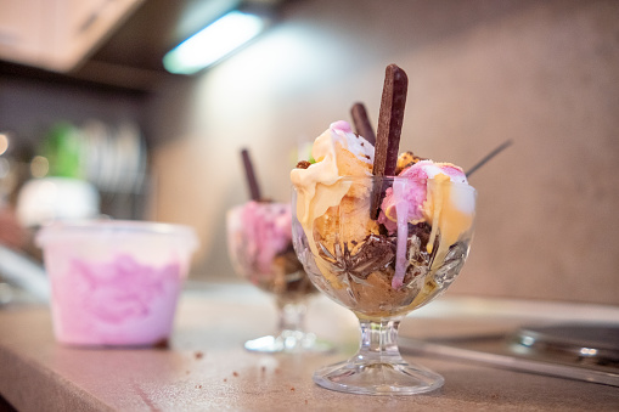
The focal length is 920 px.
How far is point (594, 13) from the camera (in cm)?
76.5
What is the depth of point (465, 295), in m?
0.924
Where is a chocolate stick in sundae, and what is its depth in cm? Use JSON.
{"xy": [388, 129], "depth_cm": 51.6}
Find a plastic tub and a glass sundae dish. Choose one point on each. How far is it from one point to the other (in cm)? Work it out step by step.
Plastic tub: pixel (114, 280), depth ≈ 71.3 cm
Glass sundae dish: pixel (378, 237), depth ≈ 51.5 cm
Difference across the image ≈ 19.5 cm
Depth difference = 71.3 − 51.5 = 19.8 cm
Straight-line distance = √(difference across the image² + depth difference²) = √(19.5² + 19.8²) = 27.8 cm
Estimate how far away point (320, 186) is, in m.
0.531
